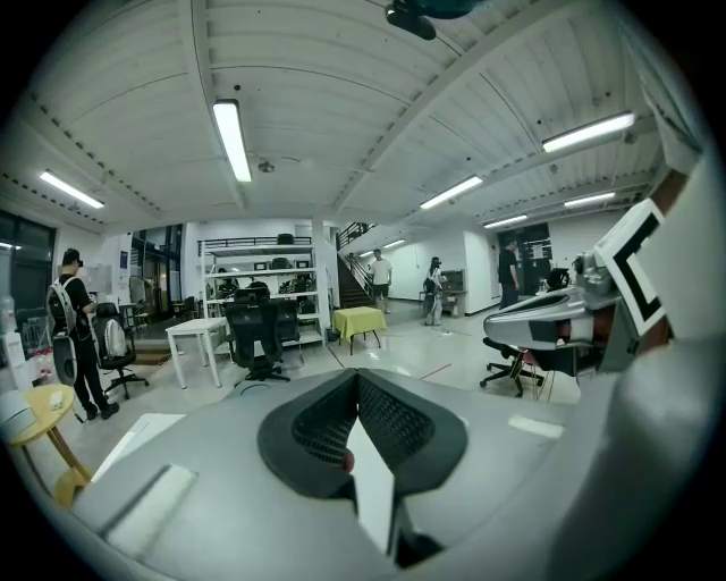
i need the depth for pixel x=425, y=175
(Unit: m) Roughly 2.502 m from the viewpoint.
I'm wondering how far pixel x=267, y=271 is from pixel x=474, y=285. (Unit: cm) Around 508.4 cm.
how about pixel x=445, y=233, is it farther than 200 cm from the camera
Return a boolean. true
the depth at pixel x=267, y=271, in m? The camera is 2.621 m from pixel x=267, y=271.
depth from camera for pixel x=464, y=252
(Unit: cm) About 417.1 cm from the camera.
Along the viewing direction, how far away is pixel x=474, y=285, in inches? 168.5 in or so.
